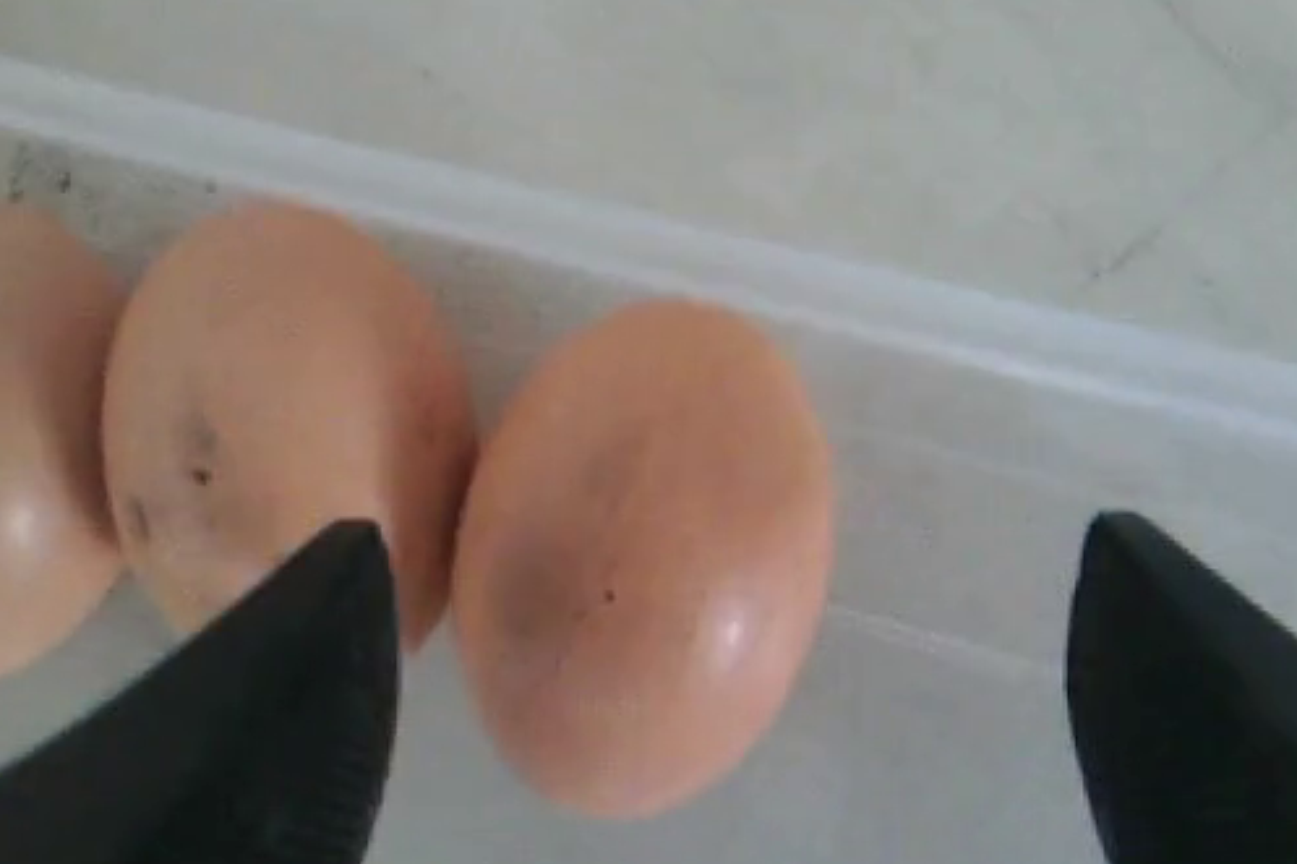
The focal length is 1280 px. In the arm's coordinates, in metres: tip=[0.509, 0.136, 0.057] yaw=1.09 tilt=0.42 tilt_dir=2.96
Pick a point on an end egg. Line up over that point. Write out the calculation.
End egg: pixel (645, 557)
Where the gripper would land: (741, 589)
Offset right in the picture ≈ -0.010 m
Offset up in the picture ≈ 0.003 m
Picture right, in the arm's axes = (cos(yaw), sin(yaw)) = (cos(1.09), sin(1.09)) = (0.462, 0.887)
Picture up, in the arm's axes = (-sin(yaw), cos(yaw)) = (-0.887, 0.462)
Move = offset right × picture right + offset up × picture up = -0.010 × (0.462, 0.887) + 0.003 × (-0.887, 0.462) = (-0.007, -0.007) m
New position = tip + move = (0.509, 0.136) + (-0.007, -0.007) = (0.502, 0.129) m
Length of the move = √((-0.007)² + (-0.007)²) = 0.010 m
Lined up before the move (within 0.02 m)? 0.010 < 0.02, so yes
